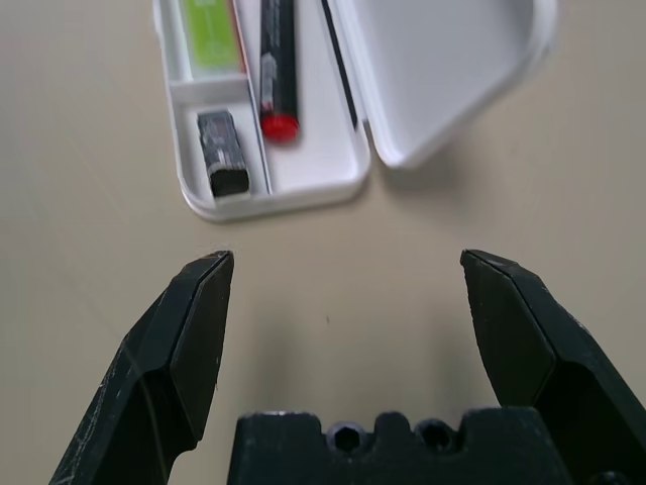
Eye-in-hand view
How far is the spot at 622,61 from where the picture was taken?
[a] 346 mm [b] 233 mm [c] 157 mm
[b] 233 mm
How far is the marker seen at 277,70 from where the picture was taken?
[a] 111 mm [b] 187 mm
[b] 187 mm
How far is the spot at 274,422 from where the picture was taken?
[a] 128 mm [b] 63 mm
[b] 63 mm
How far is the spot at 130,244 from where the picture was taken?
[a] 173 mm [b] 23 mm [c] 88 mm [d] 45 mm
[a] 173 mm
